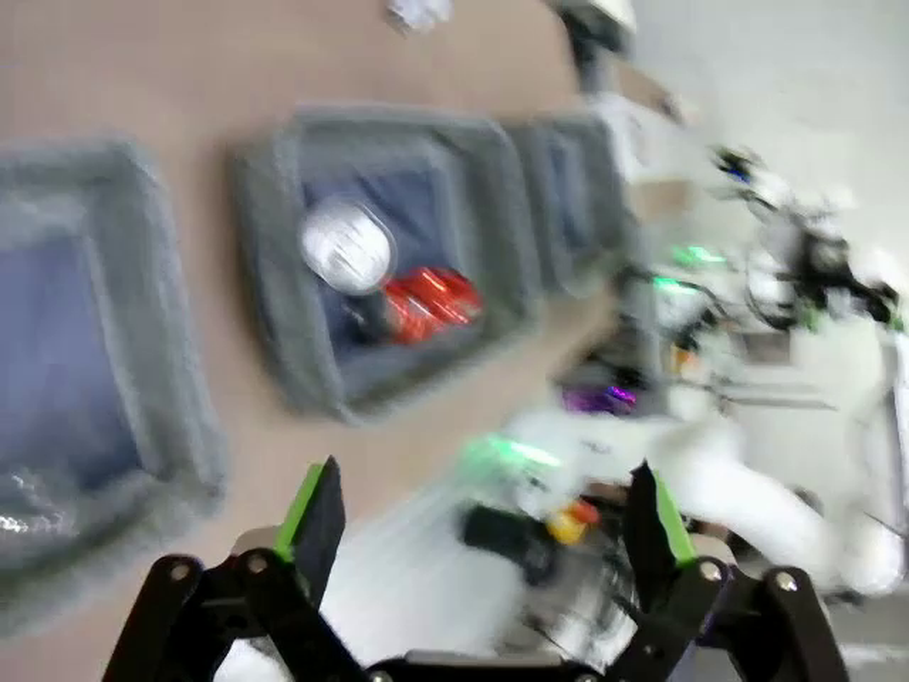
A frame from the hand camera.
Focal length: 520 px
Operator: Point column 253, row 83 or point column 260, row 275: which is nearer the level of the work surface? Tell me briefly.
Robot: The one that's lower is point column 253, row 83.
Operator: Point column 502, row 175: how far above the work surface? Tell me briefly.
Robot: Relative to the work surface, the height of point column 502, row 175 is 6.8 cm.
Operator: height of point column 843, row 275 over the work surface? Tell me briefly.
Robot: Relative to the work surface, the height of point column 843, row 275 is 41.5 cm.
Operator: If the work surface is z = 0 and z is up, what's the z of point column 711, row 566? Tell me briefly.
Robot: Relative to the work surface, the height of point column 711, row 566 is 33.6 cm.
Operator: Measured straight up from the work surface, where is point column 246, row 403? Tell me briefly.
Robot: Point column 246, row 403 is 0.0 cm above the work surface.
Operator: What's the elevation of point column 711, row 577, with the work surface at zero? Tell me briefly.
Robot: Relative to the work surface, the height of point column 711, row 577 is 33.7 cm.
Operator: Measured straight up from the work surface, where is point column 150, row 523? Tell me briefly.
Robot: Measured up from the work surface, point column 150, row 523 is at 4.4 cm.
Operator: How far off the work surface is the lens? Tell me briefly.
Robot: The lens's height over the work surface is 34.9 cm.
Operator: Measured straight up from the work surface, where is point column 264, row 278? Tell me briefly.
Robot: Measured up from the work surface, point column 264, row 278 is at 2.6 cm.
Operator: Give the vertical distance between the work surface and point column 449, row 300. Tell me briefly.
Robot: Point column 449, row 300 is 5.1 cm above the work surface.
